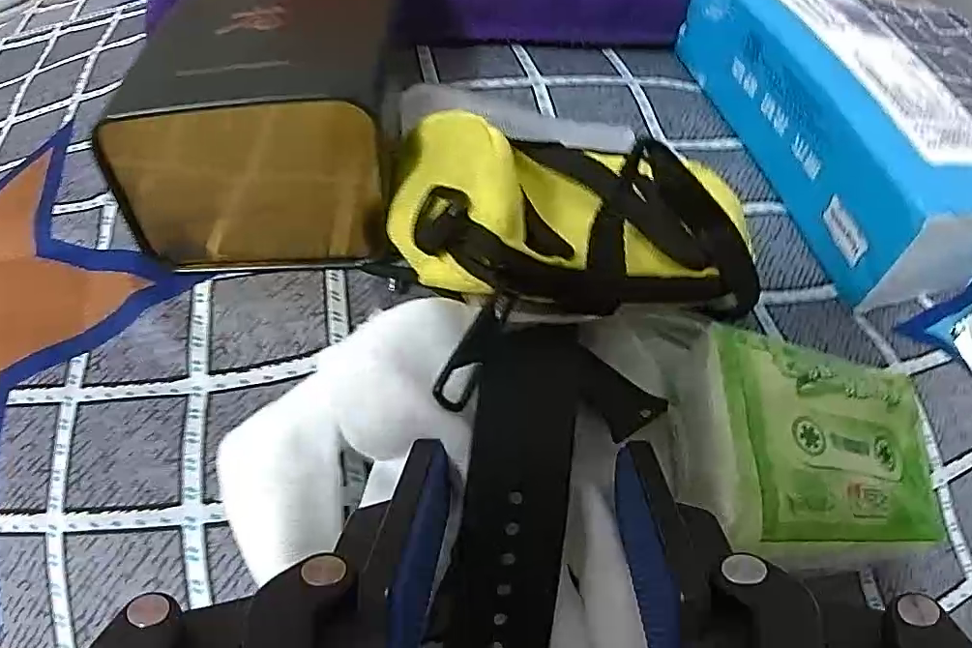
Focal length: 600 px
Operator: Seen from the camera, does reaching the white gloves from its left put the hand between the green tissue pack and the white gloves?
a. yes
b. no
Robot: b
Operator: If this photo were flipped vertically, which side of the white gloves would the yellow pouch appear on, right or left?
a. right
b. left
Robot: a
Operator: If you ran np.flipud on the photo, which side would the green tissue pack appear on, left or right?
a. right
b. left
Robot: a
